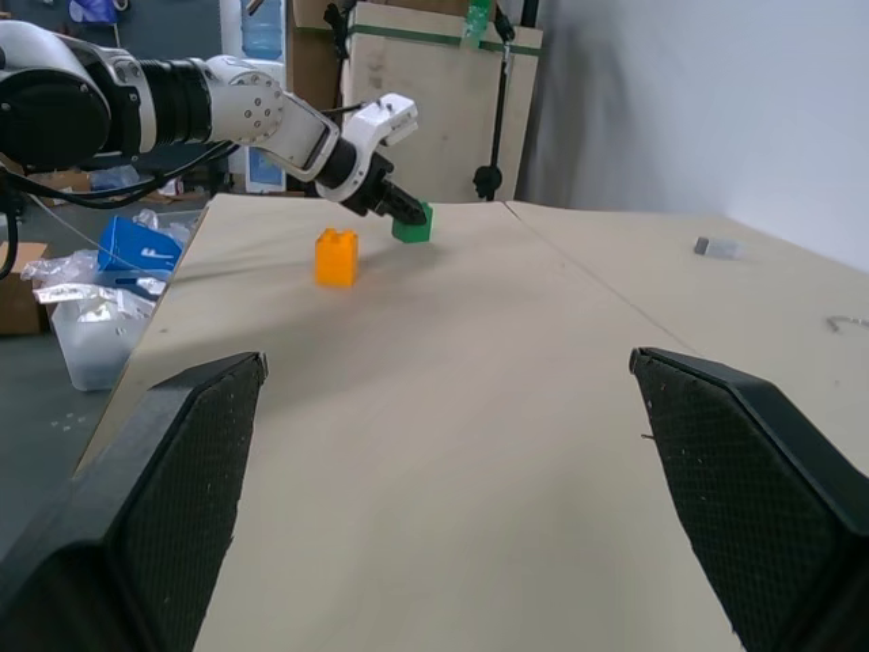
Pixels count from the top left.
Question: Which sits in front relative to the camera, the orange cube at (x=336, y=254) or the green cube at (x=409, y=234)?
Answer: the orange cube

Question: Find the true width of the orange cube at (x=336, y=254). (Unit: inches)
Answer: 1.4 in

